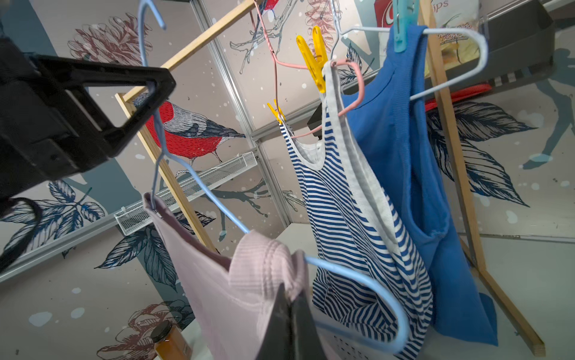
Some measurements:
### closer one? point (456, 251) / point (146, 283)
Options: point (456, 251) | point (146, 283)
point (456, 251)

### camera to point (423, 308) longer than camera to point (286, 96)?
Options: No | Yes
No

### I want to know how far point (357, 37) is from the camera.
Options: 52.9 centimeters | 37.1 centimeters
52.9 centimeters

### Find the depth of point (301, 163).
Options: 42.6 centimeters | 13.0 centimeters | 23.5 centimeters
42.6 centimeters

### Estimate depth: point (434, 186).
Options: 22.9 centimeters | 12.5 centimeters
22.9 centimeters

### I'm wondering how far point (423, 308) is from point (434, 186).
Options: 14.4 centimeters | 30.8 centimeters
14.4 centimeters

### What is the Euclidean distance between point (357, 37) and point (286, 96)?
Options: 28.5 centimeters | 17.5 centimeters | 46.4 centimeters
28.5 centimeters

